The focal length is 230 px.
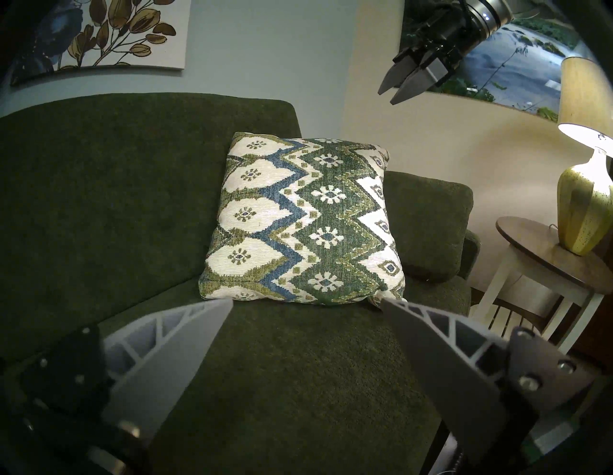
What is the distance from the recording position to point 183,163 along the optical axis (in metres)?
0.488

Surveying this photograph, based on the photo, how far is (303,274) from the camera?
408mm

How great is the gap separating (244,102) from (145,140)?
32.9 cm

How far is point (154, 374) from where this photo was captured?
0.209ft

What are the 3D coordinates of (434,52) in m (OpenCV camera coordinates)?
(0.158, -0.228, 0.241)

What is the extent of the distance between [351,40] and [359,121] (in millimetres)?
544

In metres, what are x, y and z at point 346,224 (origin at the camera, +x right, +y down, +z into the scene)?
(0.075, -0.026, 0.423)

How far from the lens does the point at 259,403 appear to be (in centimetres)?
29.2

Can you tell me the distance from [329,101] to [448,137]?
30.67 inches

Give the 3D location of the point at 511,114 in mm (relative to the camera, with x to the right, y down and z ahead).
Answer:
(1129, -681, 1037)

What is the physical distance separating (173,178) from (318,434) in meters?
0.525

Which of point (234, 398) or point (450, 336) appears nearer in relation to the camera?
point (450, 336)

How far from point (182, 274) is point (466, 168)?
1557 millimetres

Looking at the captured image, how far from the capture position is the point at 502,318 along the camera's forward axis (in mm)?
1065

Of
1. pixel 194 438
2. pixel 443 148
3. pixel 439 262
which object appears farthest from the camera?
pixel 443 148

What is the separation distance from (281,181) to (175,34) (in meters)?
0.725

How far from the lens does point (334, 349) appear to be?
1.266ft

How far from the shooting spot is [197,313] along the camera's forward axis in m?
0.089

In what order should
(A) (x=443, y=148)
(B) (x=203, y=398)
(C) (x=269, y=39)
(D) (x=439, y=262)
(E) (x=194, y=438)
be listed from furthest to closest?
1. (A) (x=443, y=148)
2. (C) (x=269, y=39)
3. (D) (x=439, y=262)
4. (B) (x=203, y=398)
5. (E) (x=194, y=438)

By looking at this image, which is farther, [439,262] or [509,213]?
[509,213]

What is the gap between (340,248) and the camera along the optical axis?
0.410m

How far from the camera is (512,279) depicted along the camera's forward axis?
129.7 centimetres
